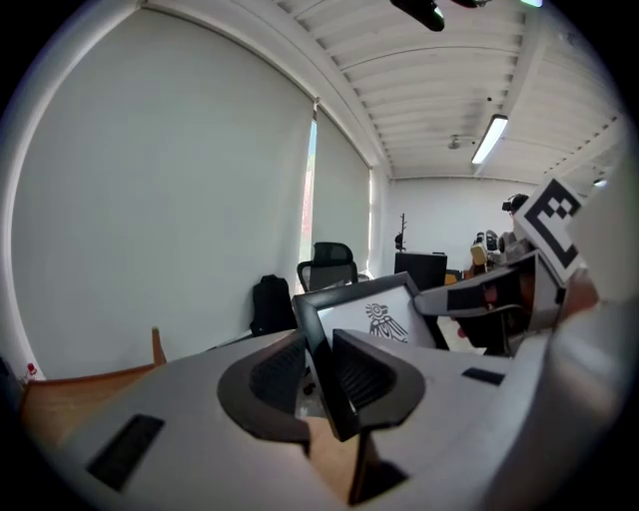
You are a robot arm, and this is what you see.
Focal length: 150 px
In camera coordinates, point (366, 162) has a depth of 2.423 meters.
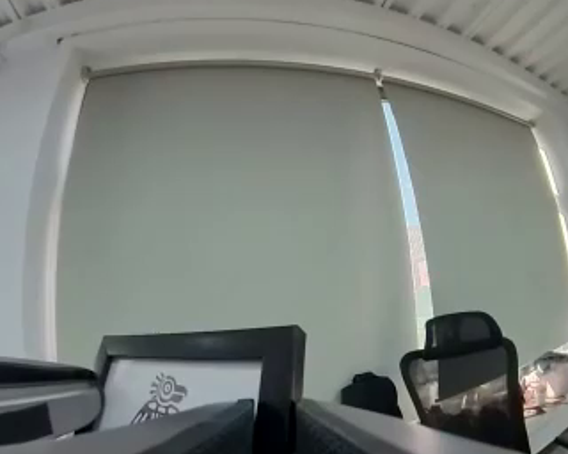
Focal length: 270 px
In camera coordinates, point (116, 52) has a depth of 1.293 meters.
